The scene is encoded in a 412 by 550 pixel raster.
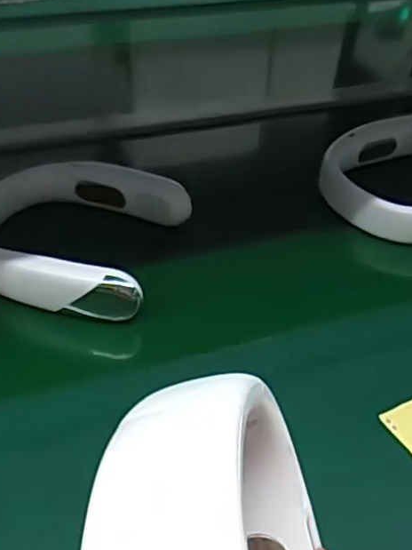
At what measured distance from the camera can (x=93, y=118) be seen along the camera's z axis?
69.48 inches

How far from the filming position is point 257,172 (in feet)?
6.917

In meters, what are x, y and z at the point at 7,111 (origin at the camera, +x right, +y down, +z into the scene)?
(-0.528, -0.433, 1.627)

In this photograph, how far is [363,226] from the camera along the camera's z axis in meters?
0.682

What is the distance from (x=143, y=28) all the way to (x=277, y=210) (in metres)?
0.770

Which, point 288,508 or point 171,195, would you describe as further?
point 171,195

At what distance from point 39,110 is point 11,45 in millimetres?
194

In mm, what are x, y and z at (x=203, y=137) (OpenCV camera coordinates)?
(-9, -456, 2062)

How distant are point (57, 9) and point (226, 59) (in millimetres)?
644

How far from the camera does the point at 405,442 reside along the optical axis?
1.523ft

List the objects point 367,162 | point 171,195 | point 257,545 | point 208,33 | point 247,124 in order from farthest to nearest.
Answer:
point 247,124 → point 208,33 → point 367,162 → point 171,195 → point 257,545

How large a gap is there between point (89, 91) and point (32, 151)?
0.805 ft

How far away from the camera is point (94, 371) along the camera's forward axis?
0.548 meters

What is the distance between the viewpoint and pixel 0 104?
1.604m

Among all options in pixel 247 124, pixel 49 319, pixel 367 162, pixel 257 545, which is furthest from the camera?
pixel 247 124

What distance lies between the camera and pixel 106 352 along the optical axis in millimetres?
560

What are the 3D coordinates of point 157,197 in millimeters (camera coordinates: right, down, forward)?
(-52, -82, 654)

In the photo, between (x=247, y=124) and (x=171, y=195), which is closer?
(x=171, y=195)

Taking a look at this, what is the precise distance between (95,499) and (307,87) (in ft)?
5.997

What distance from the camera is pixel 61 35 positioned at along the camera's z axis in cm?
157.6

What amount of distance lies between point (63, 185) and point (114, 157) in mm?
1242

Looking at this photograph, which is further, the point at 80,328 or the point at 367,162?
the point at 367,162

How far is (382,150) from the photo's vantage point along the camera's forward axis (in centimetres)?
78.7
